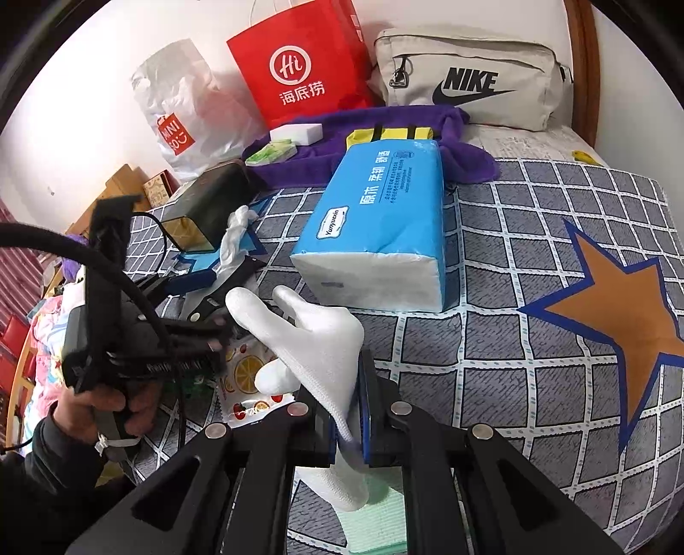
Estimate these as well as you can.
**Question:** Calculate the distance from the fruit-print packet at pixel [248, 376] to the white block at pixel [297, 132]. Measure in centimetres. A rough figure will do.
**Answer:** 39 cm

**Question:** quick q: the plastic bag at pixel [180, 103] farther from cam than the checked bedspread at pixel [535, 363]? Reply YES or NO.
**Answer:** YES

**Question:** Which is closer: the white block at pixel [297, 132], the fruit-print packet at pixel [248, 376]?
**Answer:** The fruit-print packet

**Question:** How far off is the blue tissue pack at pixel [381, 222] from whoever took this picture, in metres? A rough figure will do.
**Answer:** 0.15 m

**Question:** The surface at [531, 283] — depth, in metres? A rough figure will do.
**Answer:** 0.15 m

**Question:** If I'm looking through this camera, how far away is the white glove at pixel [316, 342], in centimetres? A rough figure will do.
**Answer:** 11 cm

